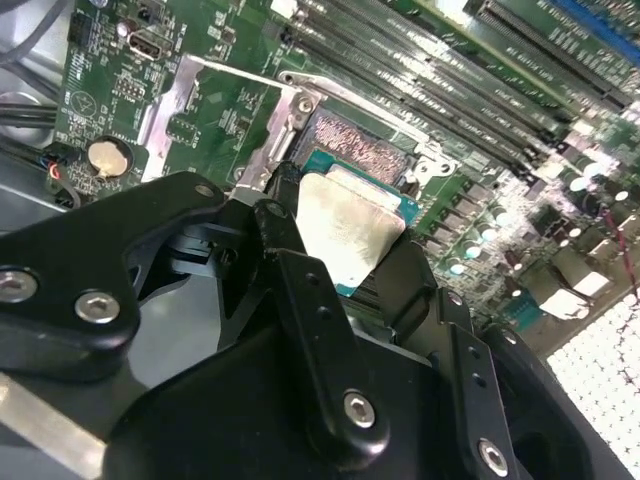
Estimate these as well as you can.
**Question:** If I'm looking through this camera, how far away is the cpu cover at pixel <165, 110>?
A) 15.1 cm
B) 1.8 cm
C) 7.4 cm
D) 3.7 cm
**Answer:** A

**Question:** If I'm looking through this camera, how far away is pixel <497, 357>?
A) 23.2 cm
B) 50.3 cm
C) 10.7 cm
D) 4.9 cm
**Answer:** C

**Question:** If I'm looking through this camera, how far away is pixel <600, 410>?
A) 20.2 cm
B) 34.2 cm
**Answer:** A

**Question:** If I'm looking through this camera, how far away is pixel <540, 366>?
A) 6.3 cm
B) 10.5 cm
**Answer:** B

**Question:** If I'm looking through this camera, how far away is pixel <598, 341>?
A) 38.0 cm
B) 12.4 cm
C) 21.7 cm
**Answer:** C

**Question:** If I'm looking through this camera, how far away is pixel <515, 261>?
A) 14.8 cm
B) 23.6 cm
**Answer:** B

**Question:** What depth does the camera see pixel <394, 47> at?
A) 56.7 cm
B) 9.9 cm
C) 31.7 cm
D) 17.7 cm
**Answer:** D

**Question:** Please determine how far apart pixel <515, 261> and the cpu cover at pixel <165, 110> are.
A) 14.0 cm
B) 30.1 cm
C) 44.1 cm
D) 20.5 cm
**Answer:** D

